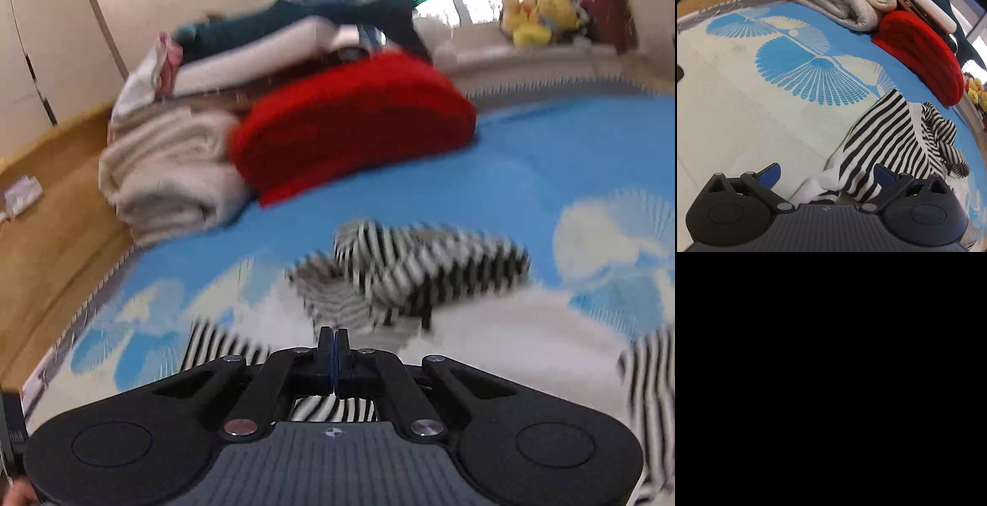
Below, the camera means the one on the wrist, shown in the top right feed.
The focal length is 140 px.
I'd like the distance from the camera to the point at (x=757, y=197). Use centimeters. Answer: About 6.7 cm
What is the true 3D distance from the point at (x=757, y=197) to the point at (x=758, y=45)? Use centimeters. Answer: About 32.4 cm
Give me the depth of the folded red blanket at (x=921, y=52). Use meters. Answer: About 0.476 m
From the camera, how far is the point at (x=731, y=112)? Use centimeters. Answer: About 17.6 cm
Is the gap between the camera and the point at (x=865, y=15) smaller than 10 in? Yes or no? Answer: No
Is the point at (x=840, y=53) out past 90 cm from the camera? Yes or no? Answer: No
